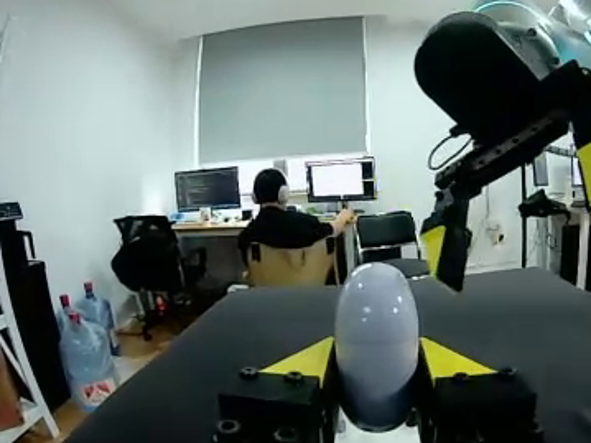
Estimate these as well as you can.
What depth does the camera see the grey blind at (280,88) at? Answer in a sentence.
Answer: Its depth is about 2.88 m.
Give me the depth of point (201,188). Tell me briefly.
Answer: 2.81 m or so.
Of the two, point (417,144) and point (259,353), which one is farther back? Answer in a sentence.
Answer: I'd go with point (417,144).
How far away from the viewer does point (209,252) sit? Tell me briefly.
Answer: 2.77 m from the camera.
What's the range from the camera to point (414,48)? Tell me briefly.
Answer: Somewhere near 2.65 m.
